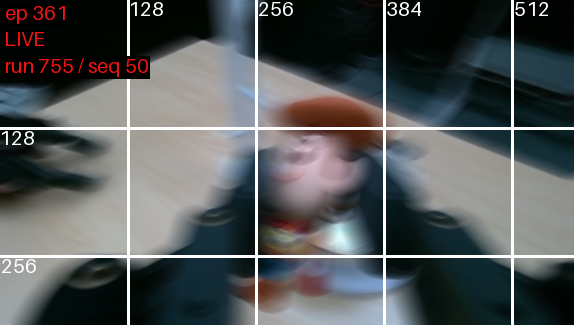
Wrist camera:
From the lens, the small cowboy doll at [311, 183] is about nine centimetres away.
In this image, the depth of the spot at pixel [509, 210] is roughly thirty-six centimetres.
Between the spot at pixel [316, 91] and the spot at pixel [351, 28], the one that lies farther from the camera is the spot at pixel [351, 28].
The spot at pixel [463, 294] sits five centimetres from the camera.
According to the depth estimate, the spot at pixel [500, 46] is one hundred thirty-one centimetres from the camera.
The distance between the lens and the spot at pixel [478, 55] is one hundred thirty-eight centimetres.
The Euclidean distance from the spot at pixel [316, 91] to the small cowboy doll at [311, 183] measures forty-eight centimetres.
